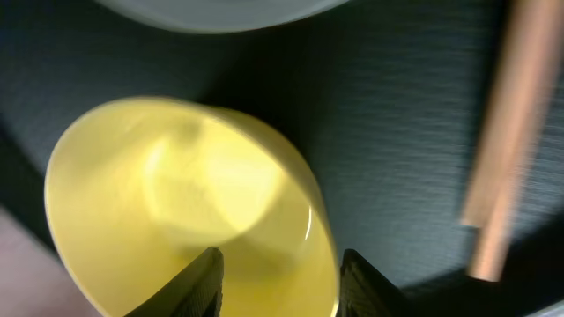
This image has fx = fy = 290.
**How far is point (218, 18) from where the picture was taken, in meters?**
0.10

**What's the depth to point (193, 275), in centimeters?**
7

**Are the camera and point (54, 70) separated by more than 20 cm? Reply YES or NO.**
NO

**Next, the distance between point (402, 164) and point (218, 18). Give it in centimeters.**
9

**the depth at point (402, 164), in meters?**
0.12

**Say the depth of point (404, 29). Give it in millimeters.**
103

